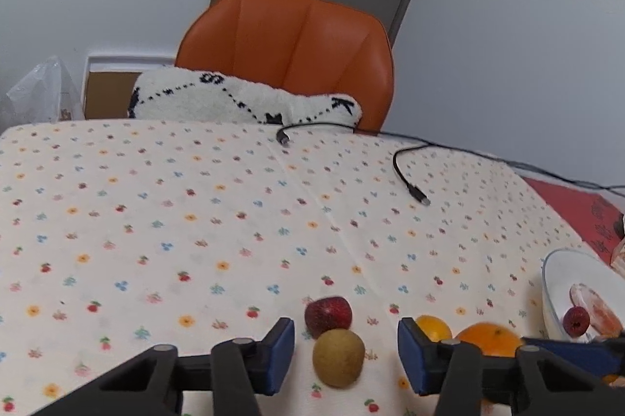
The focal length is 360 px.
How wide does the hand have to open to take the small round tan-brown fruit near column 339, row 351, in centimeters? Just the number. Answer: 2.4
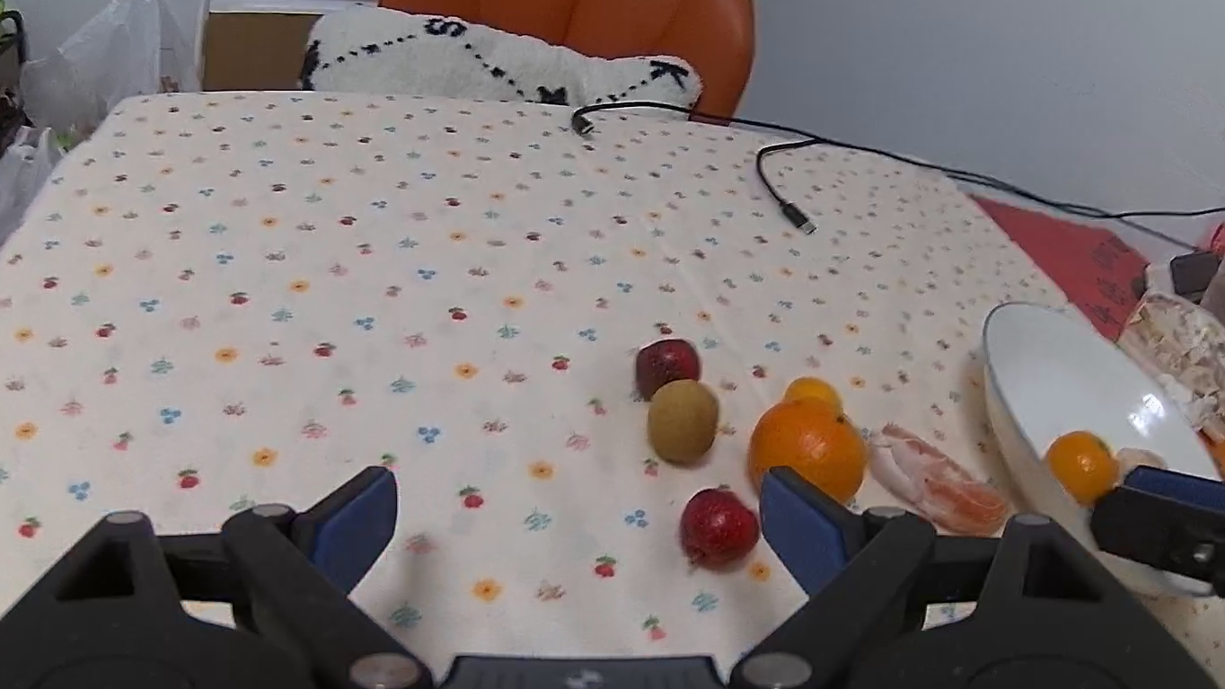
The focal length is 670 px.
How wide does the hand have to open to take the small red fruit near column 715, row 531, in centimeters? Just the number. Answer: 2.3
